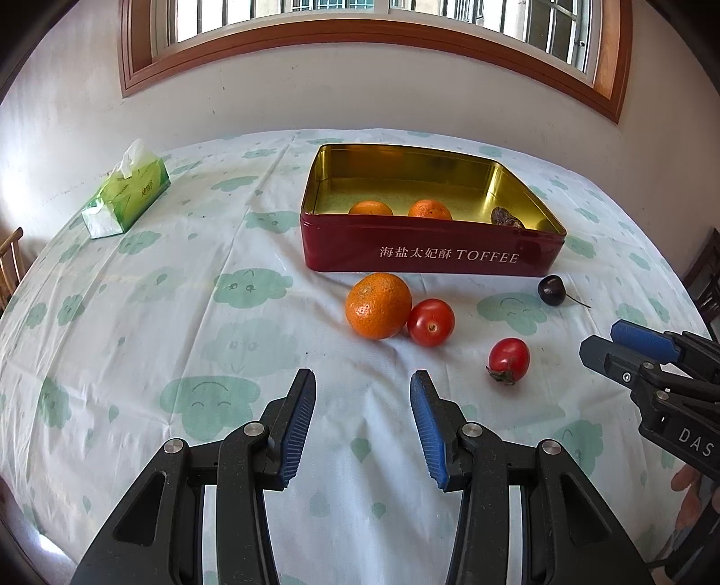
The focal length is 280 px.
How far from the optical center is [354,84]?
0.519 m

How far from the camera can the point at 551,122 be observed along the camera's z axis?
0.529 meters

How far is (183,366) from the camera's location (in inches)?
6.14

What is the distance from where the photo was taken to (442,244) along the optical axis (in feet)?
0.663

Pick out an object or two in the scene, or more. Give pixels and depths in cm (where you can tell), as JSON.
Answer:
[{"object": "cloud-print tablecloth", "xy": [134, 315], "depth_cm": 17.9}, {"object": "green tissue box", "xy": [127, 195]}, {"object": "wood-framed window", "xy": [360, 36]}]

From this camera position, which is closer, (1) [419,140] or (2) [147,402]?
(2) [147,402]

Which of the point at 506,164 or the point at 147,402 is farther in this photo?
the point at 506,164

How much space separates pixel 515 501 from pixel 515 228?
0.195 m

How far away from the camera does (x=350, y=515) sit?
0.354ft

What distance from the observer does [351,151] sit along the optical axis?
30.4 centimetres

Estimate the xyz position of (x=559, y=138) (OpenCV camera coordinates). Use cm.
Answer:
(59.4, -50.0, 55.9)

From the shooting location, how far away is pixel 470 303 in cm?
20.3

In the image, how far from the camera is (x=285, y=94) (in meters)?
0.529

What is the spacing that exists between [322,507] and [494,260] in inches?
8.61

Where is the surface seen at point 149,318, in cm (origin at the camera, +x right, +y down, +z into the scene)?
(-17.5, 1.2, 17.9)

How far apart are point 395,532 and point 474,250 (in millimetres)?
202

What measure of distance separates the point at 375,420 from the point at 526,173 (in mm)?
545

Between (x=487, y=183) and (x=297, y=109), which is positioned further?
(x=297, y=109)
